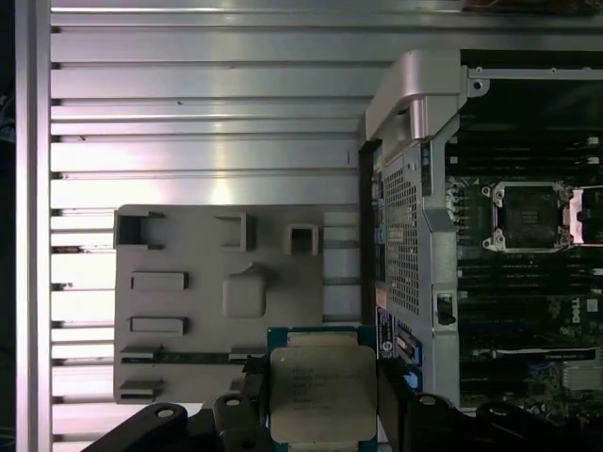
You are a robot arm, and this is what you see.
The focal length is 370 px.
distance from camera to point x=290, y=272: 0.397 m
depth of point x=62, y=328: 0.394 m
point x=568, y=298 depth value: 0.392 m
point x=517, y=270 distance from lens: 0.390 m
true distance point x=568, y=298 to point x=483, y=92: 0.276 m
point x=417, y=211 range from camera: 0.258 m
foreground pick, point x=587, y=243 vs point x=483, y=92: point x=483, y=92
